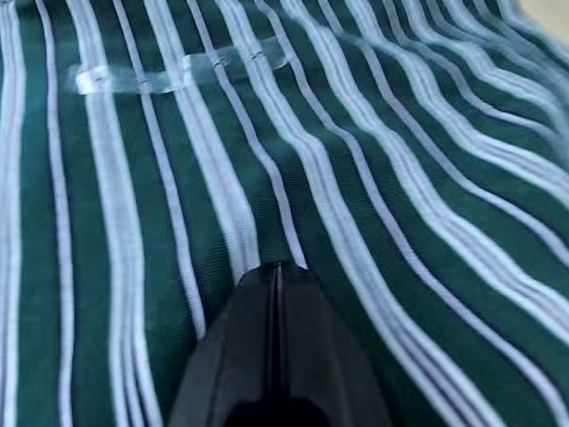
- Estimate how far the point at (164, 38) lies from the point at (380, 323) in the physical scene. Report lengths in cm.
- The distance is about 16.4 cm.
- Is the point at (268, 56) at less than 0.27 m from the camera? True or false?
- true
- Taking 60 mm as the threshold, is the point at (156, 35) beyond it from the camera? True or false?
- true
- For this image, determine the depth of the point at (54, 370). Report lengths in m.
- It's 0.082 m away.
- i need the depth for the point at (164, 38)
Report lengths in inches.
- Approximately 6.0 in.
